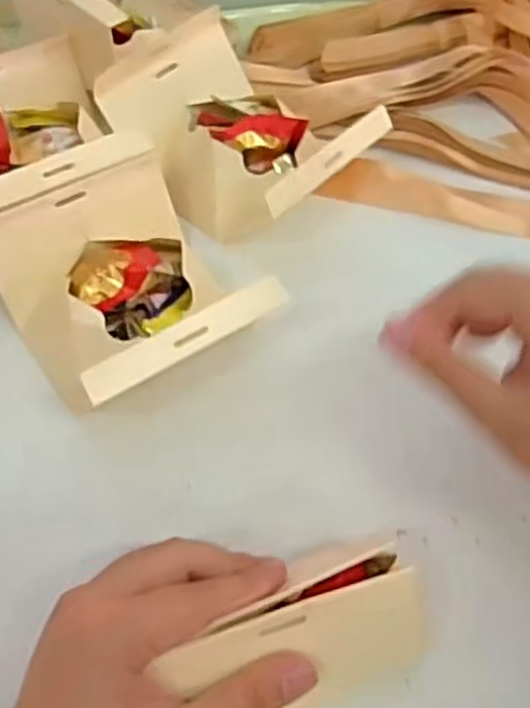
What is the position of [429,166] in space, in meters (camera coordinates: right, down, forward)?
(0.127, -0.145, 0.597)

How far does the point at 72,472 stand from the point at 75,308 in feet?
0.314

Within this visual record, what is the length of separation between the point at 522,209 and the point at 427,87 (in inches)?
5.19

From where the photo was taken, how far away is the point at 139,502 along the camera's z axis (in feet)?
1.471

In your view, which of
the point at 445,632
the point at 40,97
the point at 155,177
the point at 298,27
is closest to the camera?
the point at 445,632

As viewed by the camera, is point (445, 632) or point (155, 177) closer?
point (445, 632)

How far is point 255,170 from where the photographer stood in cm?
55.4

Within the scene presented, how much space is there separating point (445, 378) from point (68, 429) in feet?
0.756

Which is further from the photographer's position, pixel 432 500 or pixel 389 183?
pixel 389 183

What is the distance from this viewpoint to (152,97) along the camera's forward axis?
1.861 ft

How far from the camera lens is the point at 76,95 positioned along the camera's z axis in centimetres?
58.9

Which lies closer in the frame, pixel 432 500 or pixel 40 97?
pixel 432 500

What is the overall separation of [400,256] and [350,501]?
0.643 ft

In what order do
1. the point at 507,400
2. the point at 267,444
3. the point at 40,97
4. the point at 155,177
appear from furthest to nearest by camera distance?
the point at 40,97 → the point at 155,177 → the point at 267,444 → the point at 507,400

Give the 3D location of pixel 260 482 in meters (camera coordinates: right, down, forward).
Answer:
(-0.002, 0.074, 0.451)

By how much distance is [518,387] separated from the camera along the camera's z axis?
0.357m

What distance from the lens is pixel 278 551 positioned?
0.430m

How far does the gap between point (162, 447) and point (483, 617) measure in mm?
203

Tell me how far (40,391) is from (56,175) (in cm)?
13.6

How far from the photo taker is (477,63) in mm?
636

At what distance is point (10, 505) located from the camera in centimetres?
44.5

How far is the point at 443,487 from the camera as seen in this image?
17.86 inches

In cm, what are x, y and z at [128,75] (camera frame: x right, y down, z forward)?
(-9.7, -19.9, 55.4)
